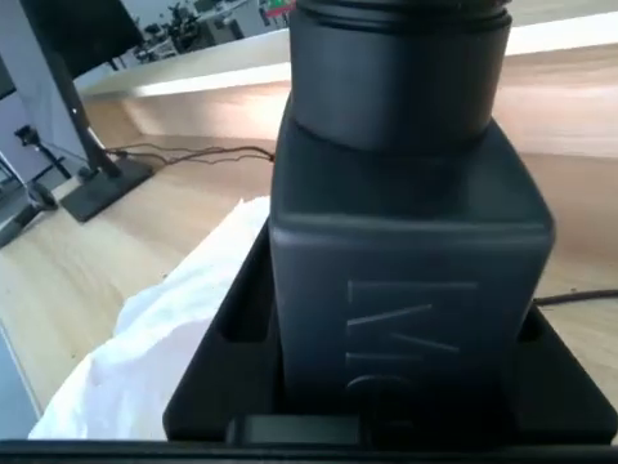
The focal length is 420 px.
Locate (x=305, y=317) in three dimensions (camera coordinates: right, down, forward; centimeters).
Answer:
(0.0, 1.3, 6.3)

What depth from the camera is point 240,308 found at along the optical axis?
88 mm

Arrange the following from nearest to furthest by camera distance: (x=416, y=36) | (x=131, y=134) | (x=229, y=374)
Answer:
(x=416, y=36), (x=229, y=374), (x=131, y=134)

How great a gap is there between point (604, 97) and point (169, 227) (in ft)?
1.86

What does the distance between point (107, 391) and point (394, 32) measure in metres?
0.25

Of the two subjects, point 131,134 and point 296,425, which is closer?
point 296,425

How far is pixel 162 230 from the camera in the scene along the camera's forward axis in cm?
64.7

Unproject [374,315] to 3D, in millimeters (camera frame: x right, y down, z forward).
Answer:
(10, 12, 62)

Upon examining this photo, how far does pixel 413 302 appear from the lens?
6.0cm

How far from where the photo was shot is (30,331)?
0.56m

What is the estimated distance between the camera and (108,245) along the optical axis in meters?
0.68

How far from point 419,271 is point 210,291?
217mm

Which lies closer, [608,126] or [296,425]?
[296,425]

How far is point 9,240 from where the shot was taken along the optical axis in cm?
86.3

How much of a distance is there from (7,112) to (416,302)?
152.1cm

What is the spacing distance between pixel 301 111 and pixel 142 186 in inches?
32.58

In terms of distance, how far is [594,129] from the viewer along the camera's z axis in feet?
1.27

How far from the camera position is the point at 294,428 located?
0.201 feet

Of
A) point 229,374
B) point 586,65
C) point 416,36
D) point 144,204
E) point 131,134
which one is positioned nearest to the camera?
point 416,36

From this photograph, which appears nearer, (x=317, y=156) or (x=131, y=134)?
(x=317, y=156)

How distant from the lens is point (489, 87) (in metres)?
0.06

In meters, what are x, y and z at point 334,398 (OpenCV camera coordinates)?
(0.004, 0.029, 0.073)
